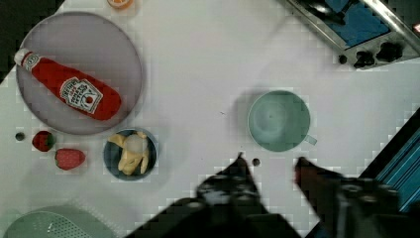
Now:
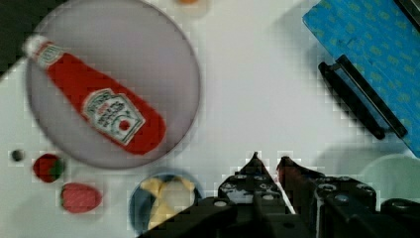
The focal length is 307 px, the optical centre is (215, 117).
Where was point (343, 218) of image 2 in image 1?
on the gripper
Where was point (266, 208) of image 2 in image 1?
on the gripper
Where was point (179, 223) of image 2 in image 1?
on the gripper
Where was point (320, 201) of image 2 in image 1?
on the gripper
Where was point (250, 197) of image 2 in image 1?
on the gripper
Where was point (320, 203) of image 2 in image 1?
on the gripper
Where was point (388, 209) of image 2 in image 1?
on the gripper
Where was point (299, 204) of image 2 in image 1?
on the gripper
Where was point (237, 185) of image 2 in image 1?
on the gripper
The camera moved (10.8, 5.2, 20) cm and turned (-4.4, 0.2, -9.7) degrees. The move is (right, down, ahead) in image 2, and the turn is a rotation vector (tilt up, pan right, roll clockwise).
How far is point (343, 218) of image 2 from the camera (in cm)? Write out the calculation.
Same point in image 1: it moves with the camera, so can't triangulate
Estimated depth ≈ 10.4 cm
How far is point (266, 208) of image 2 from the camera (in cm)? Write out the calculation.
Same point in image 1: it moves with the camera, so can't triangulate
Estimated depth ≈ 9.9 cm
